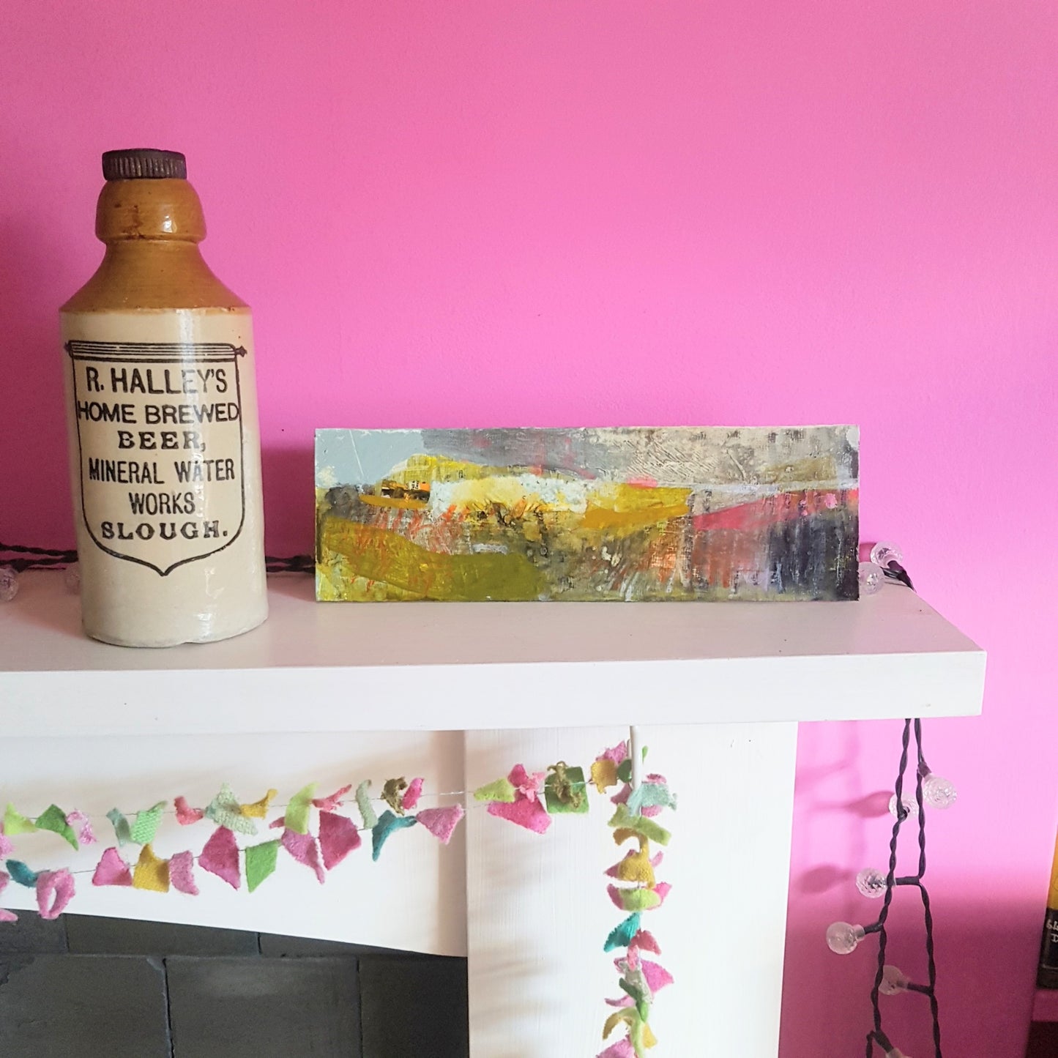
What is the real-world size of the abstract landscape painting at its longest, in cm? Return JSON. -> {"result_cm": 23.8}
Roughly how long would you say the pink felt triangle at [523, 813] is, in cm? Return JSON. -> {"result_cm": 2.8}
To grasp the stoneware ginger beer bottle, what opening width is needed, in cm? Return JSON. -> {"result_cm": 7.4}
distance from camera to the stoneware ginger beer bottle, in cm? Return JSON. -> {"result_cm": 55.4}
